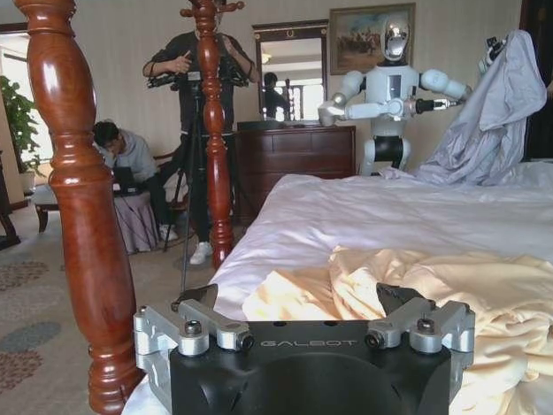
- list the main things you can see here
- bed, wooden posts, robot, two people, tripod, dresser, mirror, painting, plant, fabric, gripper
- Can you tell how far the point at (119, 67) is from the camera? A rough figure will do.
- The distance between the lens and the point at (119, 67) is 12 ft.
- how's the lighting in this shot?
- it's fairly soft indoor light, with a brighter patch by the window on the left.
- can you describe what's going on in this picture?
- it's a bedroom where a humanoid robot stands on the far side of a bed, next to some raised grey fabric. one person stands behind a tripod and another sits hunched over on the left. a black and silver gripper is in the foreground, close to some crumpled yellowish cloth on the bed.
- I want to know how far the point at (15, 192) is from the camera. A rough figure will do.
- The point at (15, 192) has a depth from the camera of 15 ft.
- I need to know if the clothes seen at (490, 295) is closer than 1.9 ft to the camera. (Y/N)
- Y
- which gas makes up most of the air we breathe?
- nitrogen
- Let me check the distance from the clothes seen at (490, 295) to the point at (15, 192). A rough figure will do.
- The estimated distance from the point at (15, 192) to the clothes seen at (490, 295) is 18 ft.
